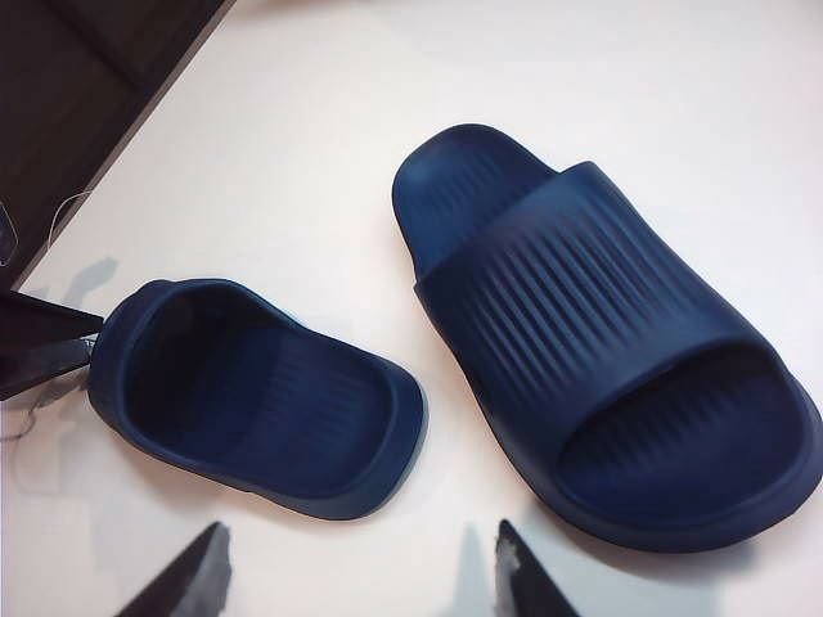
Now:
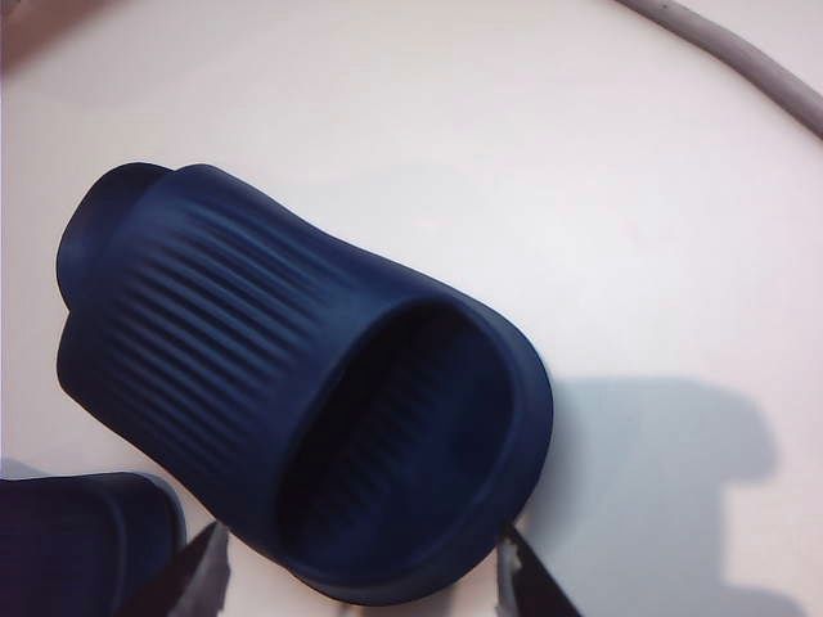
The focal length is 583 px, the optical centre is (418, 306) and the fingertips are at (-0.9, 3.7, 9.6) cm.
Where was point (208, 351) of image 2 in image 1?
[557, 318]
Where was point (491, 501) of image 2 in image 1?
[759, 509]
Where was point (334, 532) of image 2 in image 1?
[598, 476]
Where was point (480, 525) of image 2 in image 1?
[738, 520]
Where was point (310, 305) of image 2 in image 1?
[651, 312]
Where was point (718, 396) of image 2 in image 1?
out of view
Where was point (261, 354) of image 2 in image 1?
[599, 334]
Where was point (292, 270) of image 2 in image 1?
[643, 282]
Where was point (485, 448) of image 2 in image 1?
[763, 469]
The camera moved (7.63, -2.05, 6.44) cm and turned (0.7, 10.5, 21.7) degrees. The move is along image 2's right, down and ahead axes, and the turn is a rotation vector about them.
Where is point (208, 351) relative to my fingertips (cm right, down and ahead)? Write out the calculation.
In image 1: (557, 318)
Lens distortion: small
Without the rotation = (557, 318) rotated by (-0.7, -10.5, -21.7) degrees = (446, 293)
Shift in x = 446 - 208 = 238 px
Pixels from centre = 446 - 418 = 28 px
Depth = (focal length * move right - pixels from centre * move ahead) / shift = (583 * 7.63 - 28 * 6.44) / 238 = (4448.29 - 180.32) / 238 = 4267.97 / 238 = 17.9 cm
Right of the camera = (x - centre x) * depth / focal length = (208 - 418) * 17.9 / 583 = -6.4 cm
Down from the camera = (y - centre y) * depth / focal length = (351 - 306) * 17.9 / 583 = 1.4 cm
From the fingertips = (right, down, depth) - fingertips = (-6.4, 1.4, 17.9) - (-0.9, 3.7, 9.6) = (-5.5, -2.3, 8.3) cm
Between the fingers? no
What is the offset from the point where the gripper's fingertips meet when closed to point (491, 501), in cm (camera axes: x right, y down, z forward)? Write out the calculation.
In image 1: (759, 509)
Lens distortion: small
Without the rotation = (759, 509) rotated by (-0.7, -10.5, -21.7) degrees = (677, 389)
Shift in x = 677 - 491 = 186 px
Pixels from centre = 677 - 418 = 259 px
Depth = (focal length * move right - pixels from centre * move ahead) / shift = (583 * 7.63 - 259 * 6.44) / 186 = (4448.29 - 1667.96) / 186 = 2780.33 / 186 = 14.9 cm
Right of the camera = (x - centre x) * depth / focal length = (491 - 418) * 14.9 / 583 = 1.9 cm
Down from the camera = (y - centre y) * depth / focal length = (501 - 306) * 14.9 / 583 = 5.0 cm
From the fingertips = (right, down, depth) - fingertips = (1.9, 5.0, 14.9) - (-0.9, 3.7, 9.6) = (2.8, 1.3, 5.3) cm
Between the fingers? no
